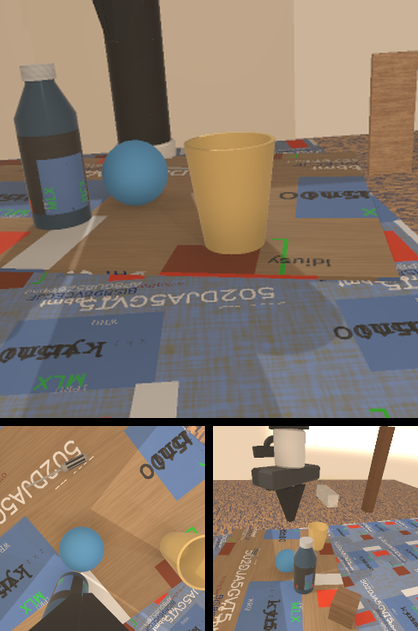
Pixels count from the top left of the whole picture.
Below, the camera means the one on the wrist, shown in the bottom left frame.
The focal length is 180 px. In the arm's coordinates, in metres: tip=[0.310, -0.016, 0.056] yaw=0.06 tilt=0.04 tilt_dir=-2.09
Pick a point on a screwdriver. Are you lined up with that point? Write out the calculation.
Screwdriver: pixel (66, 466)
Going straight down, the gripper lands at: (86, 560)
Gap right in the image ≈ -0.031 m
Gap up in the image ≈ 0.131 m
Image right, in the arm's axes = (cos(yaw), sin(yaw)) = (cos(0.06), sin(0.06)) = (0.998, 0.060)
Image up, in the arm's axes = (-sin(yaw), cos(yaw)) = (-0.060, 0.998)
Move = gap right * image right + gap up * image up = -0.031 * (0.998, 0.060) + 0.131 * (-0.060, 0.998) = (-0.039, 0.129) m
Goal = tip + move = (0.310, -0.016) + (-0.039, 0.129) = (0.271, 0.113) m
Length of the move = sqrt((-0.039)^2 + 0.129^2) = 0.135 m
Lined up (within 0.02 m)? 0.135 >= 0.02, so no
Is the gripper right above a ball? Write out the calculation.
Ball: pixel (81, 549)
Going straight down, the gripper lands at: (86, 560)
Gap right in the image ≈ -0.006 m
Gap up in the image ≈ 0.016 m
Image right, in the arm's axes = (cos(yaw), sin(yaw)) = (cos(0.06), sin(0.06)) = (0.998, 0.060)
Image up, in the arm's axes = (-sin(yaw), cos(yaw)) = (-0.060, 0.998)
Move = gap right * image right + gap up * image up = -0.006 * (0.998, 0.060) + 0.016 * (-0.060, 0.998) = (-0.007, 0.016) m
Goal = tip + move = (0.310, -0.016) + (-0.007, 0.016) = (0.303, 0.000) m
Length of the move = sqrt((-0.007)^2 + 0.016^2) = 0.017 m
Lined up (within 0.02 m)? 0.017 < 0.02, so yes
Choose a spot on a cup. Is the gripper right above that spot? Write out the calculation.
Cup: pixel (199, 558)
Going straight down, the gripper lands at: (86, 560)
Gap right in the image ≈ 0.167 m
Gap up in the image ≈ -0.007 m
Image right, in the arm's axes = (cos(yaw), sin(yaw)) = (cos(0.06), sin(0.06)) = (0.998, 0.060)
Image up, in the arm's axes = (-sin(yaw), cos(yaw)) = (-0.060, 0.998)
Move = gap right * image right + gap up * image up = 0.167 * (0.998, 0.060) + (-0.007) * (-0.060, 0.998) = (0.167, 0.003) m
Goal = tip + move = (0.310, -0.016) + (0.167, 0.003) = (0.477, -0.013) m
Length of the move = sqrt(0.167^2 + 0.003^2) = 0.167 m
Lined up (within 0.02 m)? 0.167 >= 0.02, so no
